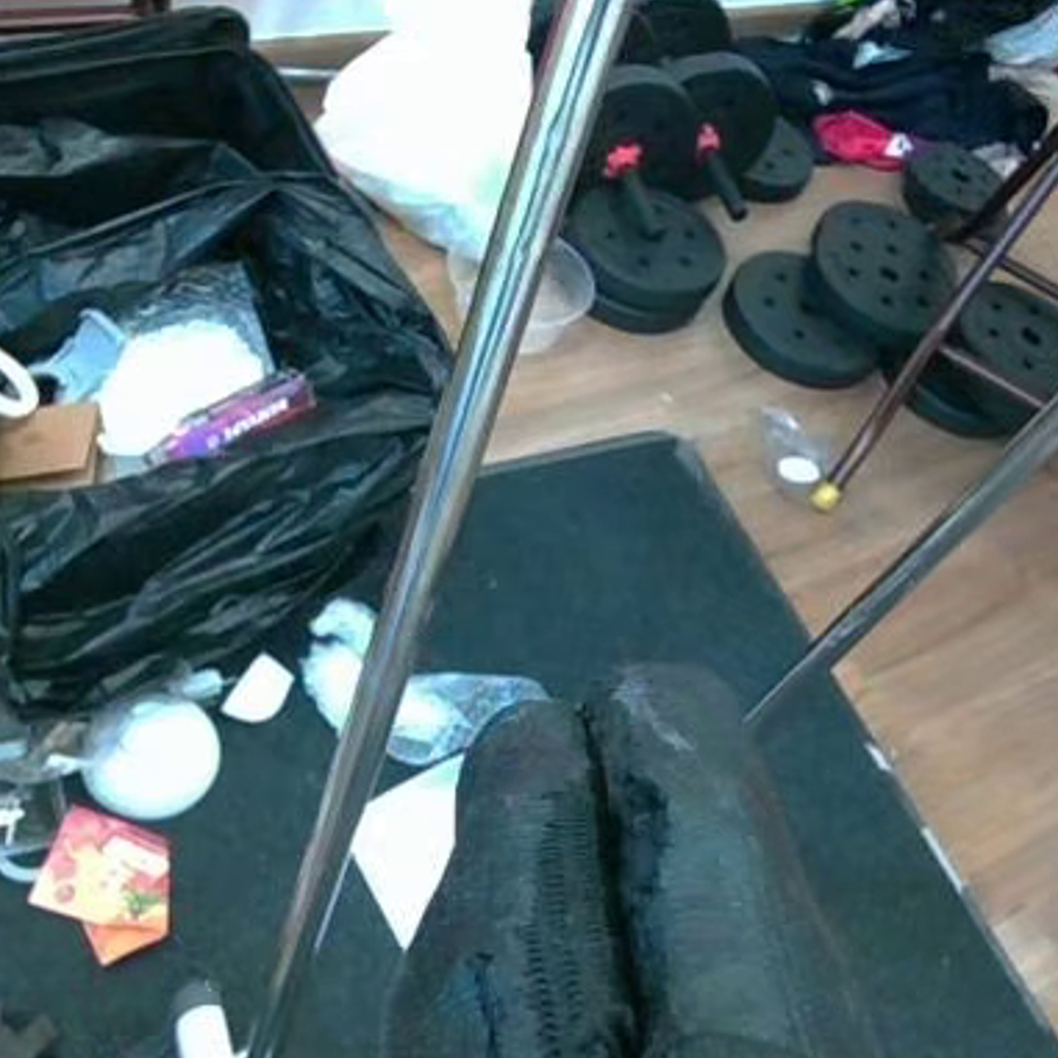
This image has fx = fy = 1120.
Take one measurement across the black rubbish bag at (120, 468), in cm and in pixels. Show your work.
True size ≈ 40.2 cm
Edge pixels: (14, 126), (183, 667)
Apparent size = √((183 − 14)² + (667 − 126)²) = 567 px
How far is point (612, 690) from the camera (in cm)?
9.1
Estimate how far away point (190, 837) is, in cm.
78.4
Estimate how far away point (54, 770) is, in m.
0.749
